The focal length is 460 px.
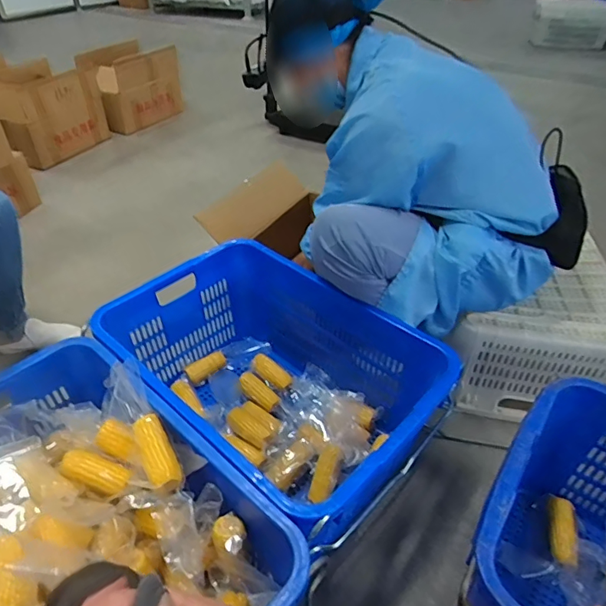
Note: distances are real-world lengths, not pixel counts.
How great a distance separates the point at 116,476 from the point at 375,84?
0.781 metres

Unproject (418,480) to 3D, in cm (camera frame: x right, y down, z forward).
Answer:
(24.2, 37.5, 96.6)

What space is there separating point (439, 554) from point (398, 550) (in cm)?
7.8

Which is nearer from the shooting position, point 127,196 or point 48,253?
point 48,253

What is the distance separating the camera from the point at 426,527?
2.929ft

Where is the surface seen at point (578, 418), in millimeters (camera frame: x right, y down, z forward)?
(486, 206, 830)

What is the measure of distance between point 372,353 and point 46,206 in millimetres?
1502

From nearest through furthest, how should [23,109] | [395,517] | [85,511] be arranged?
[85,511]
[395,517]
[23,109]

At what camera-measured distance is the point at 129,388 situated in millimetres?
710

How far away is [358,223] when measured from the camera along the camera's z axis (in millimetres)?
840

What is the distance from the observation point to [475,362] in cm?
106.4

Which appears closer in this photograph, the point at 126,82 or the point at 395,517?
the point at 395,517

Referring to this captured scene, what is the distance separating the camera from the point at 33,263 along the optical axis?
4.672 feet

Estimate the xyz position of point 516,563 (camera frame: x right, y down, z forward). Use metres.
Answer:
(0.379, 0.464, 0.817)

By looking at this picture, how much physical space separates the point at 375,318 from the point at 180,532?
1.712ft

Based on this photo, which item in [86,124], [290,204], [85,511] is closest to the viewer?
[85,511]

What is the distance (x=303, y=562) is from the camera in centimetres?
54.4

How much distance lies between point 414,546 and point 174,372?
2.055 feet

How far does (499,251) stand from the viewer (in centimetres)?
88.0

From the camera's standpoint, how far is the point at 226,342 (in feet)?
3.887

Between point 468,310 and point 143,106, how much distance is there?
2.038 m

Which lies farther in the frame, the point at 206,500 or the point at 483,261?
the point at 483,261

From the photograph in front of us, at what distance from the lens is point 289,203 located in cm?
143.1
